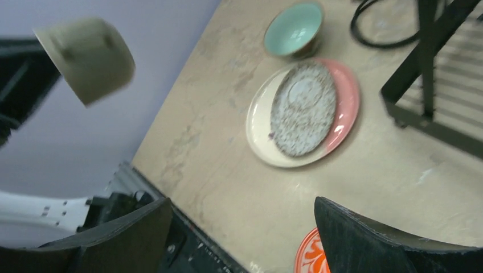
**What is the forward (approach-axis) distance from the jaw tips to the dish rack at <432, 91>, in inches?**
4.0 in.

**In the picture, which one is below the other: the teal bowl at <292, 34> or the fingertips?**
The fingertips.

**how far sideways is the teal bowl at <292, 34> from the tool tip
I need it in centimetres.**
9.9 cm to the right.

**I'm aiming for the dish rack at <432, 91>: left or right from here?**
Right.

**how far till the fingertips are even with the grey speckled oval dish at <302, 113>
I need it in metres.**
0.255 m.

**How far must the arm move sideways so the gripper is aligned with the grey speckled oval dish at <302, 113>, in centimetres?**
10.2 cm to the right.

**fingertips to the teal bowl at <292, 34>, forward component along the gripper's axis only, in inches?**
16.2 in.

